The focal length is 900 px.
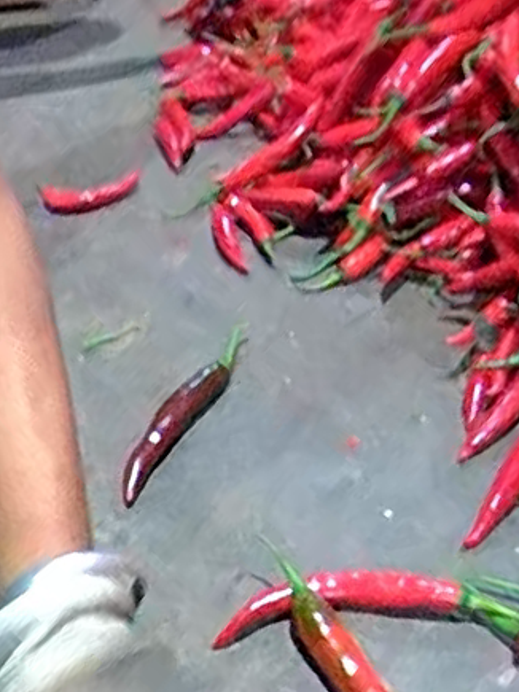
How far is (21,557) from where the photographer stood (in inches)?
12.49

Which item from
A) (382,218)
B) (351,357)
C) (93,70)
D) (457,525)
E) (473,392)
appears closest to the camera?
(457,525)

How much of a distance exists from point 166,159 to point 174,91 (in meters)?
0.12

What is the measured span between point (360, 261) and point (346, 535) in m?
0.27

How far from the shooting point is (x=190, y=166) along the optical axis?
89.0 centimetres

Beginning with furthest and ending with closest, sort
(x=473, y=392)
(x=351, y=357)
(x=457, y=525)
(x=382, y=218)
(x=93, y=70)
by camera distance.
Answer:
1. (x=93, y=70)
2. (x=382, y=218)
3. (x=351, y=357)
4. (x=473, y=392)
5. (x=457, y=525)

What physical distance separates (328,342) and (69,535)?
340 mm

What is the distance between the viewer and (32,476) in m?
0.32

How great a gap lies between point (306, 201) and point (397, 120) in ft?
0.33

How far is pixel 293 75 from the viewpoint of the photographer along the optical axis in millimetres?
843

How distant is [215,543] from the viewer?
0.49 meters

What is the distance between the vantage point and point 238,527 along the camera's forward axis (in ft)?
1.62

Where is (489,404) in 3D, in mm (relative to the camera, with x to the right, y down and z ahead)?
(139, 36, 536)

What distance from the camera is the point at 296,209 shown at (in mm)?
739

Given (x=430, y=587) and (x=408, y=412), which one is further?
(x=408, y=412)

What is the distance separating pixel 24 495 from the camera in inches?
12.62

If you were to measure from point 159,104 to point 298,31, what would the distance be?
16.5cm

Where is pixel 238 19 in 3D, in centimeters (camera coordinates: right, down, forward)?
(-2.5, -38.0, 105.8)

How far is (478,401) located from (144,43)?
83.9 cm

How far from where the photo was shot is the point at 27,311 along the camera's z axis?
14.09 inches

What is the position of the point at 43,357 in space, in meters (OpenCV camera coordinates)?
(-0.085, 0.005, 0.355)

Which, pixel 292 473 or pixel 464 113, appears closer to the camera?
pixel 292 473

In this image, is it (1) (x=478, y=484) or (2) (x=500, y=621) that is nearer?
(2) (x=500, y=621)
